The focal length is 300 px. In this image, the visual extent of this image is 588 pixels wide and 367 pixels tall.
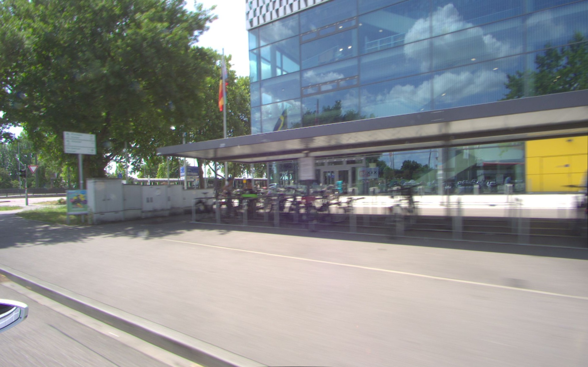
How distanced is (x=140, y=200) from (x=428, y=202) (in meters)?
14.2

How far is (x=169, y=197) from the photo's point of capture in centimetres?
1338

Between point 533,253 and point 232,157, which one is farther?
point 232,157

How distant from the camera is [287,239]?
730 centimetres

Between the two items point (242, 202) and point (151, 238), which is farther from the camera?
point (242, 202)

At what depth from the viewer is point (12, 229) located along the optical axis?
9808 millimetres

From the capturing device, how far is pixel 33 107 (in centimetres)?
1285

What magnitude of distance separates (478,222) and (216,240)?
757 centimetres

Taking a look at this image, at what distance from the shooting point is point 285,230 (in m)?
8.64

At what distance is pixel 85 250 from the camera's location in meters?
6.72

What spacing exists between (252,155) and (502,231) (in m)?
8.08

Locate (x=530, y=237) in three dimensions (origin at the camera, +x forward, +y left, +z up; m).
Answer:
(6.83, -5.36, -1.05)

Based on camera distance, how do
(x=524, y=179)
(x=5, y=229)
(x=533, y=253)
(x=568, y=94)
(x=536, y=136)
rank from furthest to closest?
(x=524, y=179) → (x=5, y=229) → (x=536, y=136) → (x=533, y=253) → (x=568, y=94)

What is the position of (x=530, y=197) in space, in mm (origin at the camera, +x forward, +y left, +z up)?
(17185, -13504, -432)

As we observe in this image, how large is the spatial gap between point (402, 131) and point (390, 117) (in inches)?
36.6

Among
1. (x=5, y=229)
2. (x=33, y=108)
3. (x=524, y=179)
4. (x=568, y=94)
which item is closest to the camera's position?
(x=568, y=94)

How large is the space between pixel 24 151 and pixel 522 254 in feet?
74.7

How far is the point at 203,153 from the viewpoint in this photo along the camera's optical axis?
10.6m

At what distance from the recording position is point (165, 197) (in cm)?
1322

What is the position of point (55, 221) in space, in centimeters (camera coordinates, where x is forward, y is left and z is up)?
(1155, 917, -120)

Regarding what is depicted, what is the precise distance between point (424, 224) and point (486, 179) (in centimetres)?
1393

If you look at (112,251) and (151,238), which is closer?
(112,251)

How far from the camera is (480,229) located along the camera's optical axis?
25.8 ft
